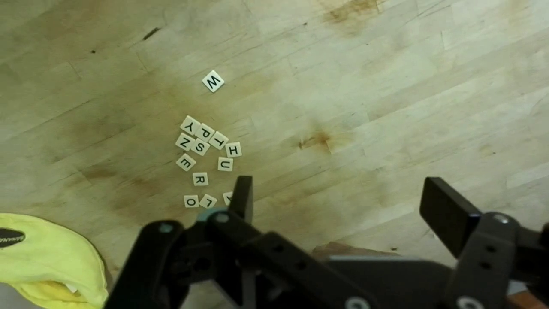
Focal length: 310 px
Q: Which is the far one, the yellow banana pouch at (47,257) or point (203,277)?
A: the yellow banana pouch at (47,257)
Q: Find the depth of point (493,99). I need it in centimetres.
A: 39.5 cm
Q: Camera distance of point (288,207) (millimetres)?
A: 447 mm
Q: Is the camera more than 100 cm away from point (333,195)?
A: no
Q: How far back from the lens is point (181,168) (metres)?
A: 0.410 m
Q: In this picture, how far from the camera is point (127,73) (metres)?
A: 0.353 m
